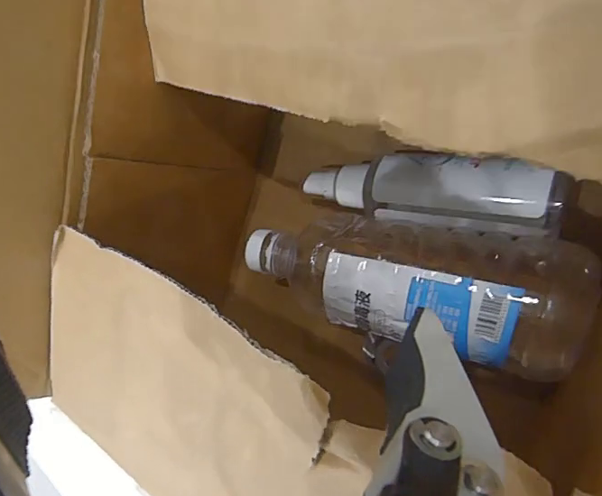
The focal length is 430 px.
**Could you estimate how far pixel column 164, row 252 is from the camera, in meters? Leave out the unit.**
0.300

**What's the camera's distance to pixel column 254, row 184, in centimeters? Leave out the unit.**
34.7

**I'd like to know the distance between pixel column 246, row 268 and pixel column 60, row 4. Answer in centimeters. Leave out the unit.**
22.4

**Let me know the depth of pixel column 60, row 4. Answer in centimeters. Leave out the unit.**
18.9

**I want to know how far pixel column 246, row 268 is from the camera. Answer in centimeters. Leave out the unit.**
35.8

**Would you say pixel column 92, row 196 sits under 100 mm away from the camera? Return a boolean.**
False

